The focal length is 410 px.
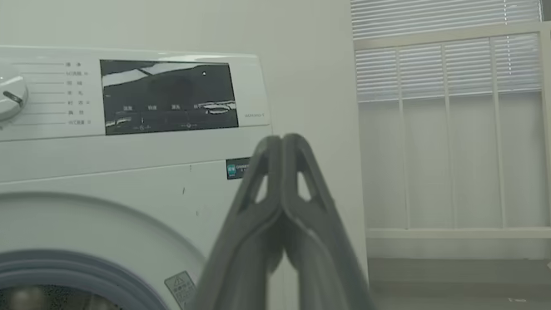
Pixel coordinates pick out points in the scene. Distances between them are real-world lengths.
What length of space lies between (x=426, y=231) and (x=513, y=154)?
1.660 feet

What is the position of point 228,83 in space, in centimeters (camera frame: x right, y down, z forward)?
(-6.0, -9.0, 51.3)

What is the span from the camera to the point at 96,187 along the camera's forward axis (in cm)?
43.9

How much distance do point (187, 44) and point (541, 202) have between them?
156.7 cm

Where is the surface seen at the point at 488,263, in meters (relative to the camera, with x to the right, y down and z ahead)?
(0.963, 0.494, 1.848)

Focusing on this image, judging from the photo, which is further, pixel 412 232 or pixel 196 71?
pixel 412 232

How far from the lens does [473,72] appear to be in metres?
1.616

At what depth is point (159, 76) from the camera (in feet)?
1.570

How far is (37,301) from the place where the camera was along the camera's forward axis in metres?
0.770

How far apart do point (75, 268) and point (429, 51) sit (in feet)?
5.179

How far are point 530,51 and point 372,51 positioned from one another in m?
0.621

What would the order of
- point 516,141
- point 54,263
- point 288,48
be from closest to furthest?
point 54,263
point 288,48
point 516,141

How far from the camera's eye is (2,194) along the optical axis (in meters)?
0.405

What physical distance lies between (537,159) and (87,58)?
176.7 centimetres

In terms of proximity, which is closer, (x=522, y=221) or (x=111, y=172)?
(x=111, y=172)

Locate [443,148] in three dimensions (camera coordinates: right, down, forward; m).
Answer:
(0.735, -0.028, 1.771)

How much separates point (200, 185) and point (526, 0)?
5.108ft

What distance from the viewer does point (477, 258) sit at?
1.868 m

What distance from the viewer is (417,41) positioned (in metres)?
1.609

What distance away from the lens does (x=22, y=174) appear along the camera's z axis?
0.410 meters

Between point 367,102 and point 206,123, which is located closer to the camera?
point 206,123

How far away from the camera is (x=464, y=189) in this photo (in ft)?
5.839

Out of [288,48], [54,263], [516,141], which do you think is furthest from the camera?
[516,141]
